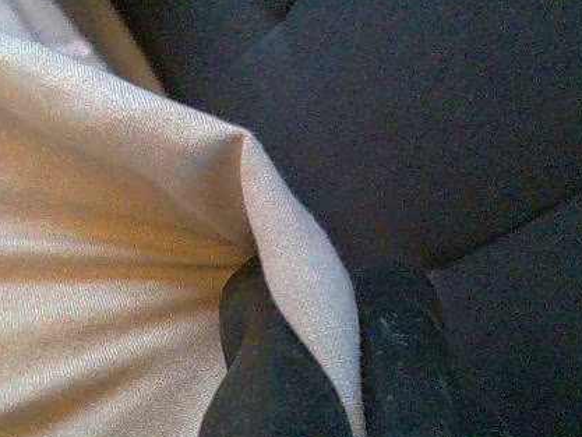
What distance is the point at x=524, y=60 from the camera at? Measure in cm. About 34.7 cm
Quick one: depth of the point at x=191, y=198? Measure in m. About 0.083 m
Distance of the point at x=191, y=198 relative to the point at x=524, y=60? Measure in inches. About 12.6 in
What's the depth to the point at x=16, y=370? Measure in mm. About 95 mm
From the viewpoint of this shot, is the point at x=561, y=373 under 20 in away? Yes
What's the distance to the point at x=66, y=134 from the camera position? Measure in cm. About 8.6 cm
